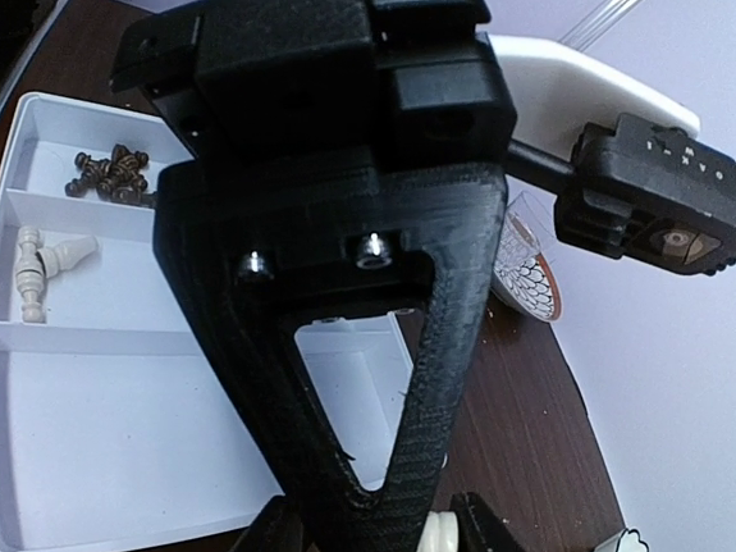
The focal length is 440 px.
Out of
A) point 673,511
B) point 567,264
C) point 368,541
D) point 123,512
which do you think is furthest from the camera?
point 567,264

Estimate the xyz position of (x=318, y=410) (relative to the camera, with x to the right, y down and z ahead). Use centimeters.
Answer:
(-0.9, 2.5, 7.9)

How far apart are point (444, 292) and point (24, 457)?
20.6 cm

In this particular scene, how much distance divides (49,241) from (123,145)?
0.097 m

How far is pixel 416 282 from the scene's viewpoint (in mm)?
86

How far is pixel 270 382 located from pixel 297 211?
1.19 inches

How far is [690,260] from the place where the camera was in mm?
98

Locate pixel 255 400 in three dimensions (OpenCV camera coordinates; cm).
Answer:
(-2.0, 2.2, 7.4)

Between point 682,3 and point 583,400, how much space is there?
0.708 metres

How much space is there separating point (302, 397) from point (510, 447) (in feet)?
1.262

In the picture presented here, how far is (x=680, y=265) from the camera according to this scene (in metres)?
0.103

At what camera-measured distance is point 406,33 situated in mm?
61

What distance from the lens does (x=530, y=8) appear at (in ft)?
1.978

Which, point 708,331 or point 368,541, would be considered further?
point 708,331

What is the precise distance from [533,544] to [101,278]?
0.419 meters

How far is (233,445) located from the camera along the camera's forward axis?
0.742 ft

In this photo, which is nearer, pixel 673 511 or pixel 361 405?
pixel 361 405

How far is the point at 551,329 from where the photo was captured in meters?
0.620

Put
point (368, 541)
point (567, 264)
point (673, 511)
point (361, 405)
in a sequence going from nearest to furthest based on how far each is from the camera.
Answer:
point (368, 541)
point (361, 405)
point (673, 511)
point (567, 264)

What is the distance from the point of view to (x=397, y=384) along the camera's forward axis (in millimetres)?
307

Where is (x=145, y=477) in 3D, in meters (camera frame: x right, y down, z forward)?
(-0.113, 0.101, 0.183)

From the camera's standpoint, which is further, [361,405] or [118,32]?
[118,32]

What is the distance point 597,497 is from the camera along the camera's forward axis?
458 mm
